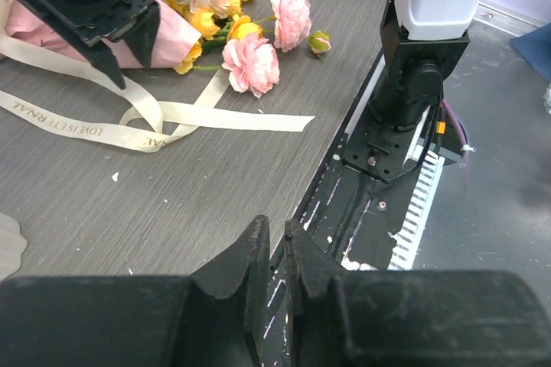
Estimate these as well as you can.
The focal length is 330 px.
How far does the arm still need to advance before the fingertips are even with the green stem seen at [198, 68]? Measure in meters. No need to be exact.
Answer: 0.30 m
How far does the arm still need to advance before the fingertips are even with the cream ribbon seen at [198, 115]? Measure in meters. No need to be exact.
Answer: 0.24 m
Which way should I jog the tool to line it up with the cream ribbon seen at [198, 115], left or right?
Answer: left
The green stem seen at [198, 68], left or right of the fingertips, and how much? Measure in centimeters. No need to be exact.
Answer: left 10 cm
